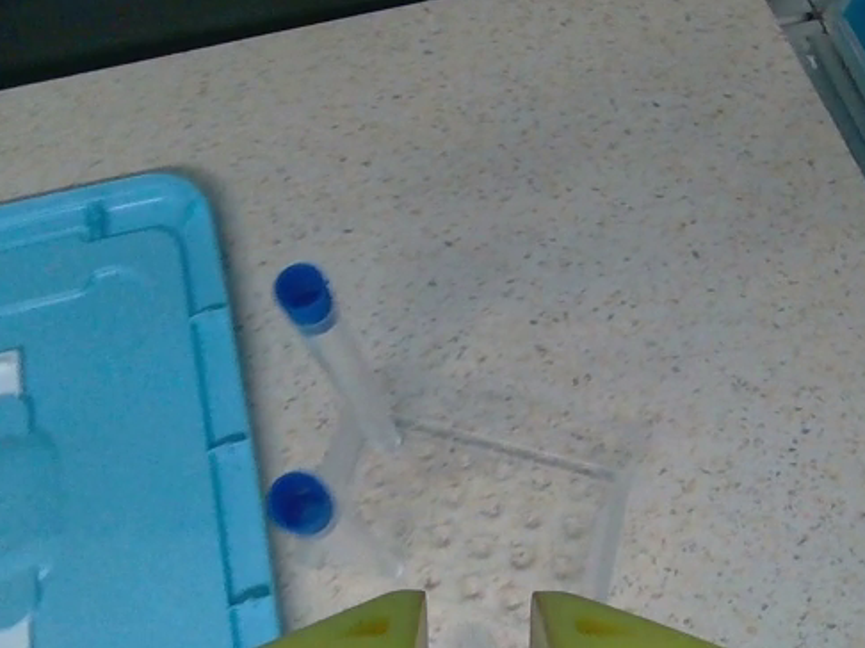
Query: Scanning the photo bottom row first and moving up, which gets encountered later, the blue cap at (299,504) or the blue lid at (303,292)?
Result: the blue lid
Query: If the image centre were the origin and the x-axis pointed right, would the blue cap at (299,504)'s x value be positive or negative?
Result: negative
